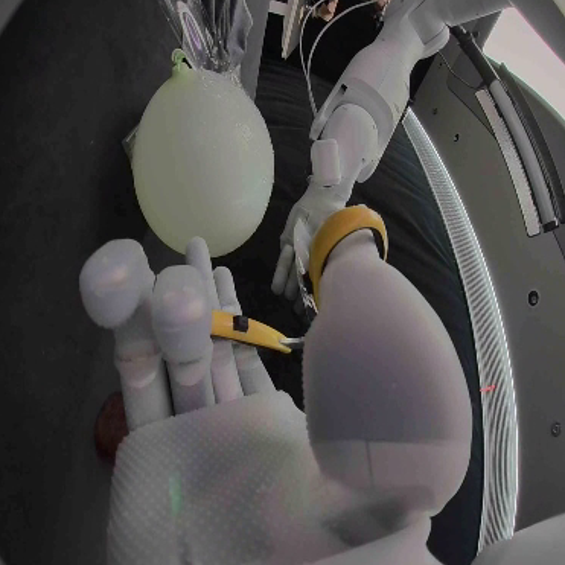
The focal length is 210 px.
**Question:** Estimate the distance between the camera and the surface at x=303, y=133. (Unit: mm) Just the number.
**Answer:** 1345

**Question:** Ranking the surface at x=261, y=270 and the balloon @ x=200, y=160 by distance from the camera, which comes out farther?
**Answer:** surface at x=261, y=270

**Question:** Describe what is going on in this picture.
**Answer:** A pale robot hand with a textured palm is seen up close, with yellow-orange handles between and around its fingers. Beyond it are a pale green balloon, some shiny clear wrapping and another white robot arm. The surroundings are mostly dark, with a curved ribbed strip along the right side.

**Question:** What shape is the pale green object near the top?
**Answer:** Rounded, like an egg

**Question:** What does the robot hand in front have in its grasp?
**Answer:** A tool with yellow-orange handles, perhaps scissors

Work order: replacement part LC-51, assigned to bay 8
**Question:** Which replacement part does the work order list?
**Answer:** The work order lists replacement part LC-51.

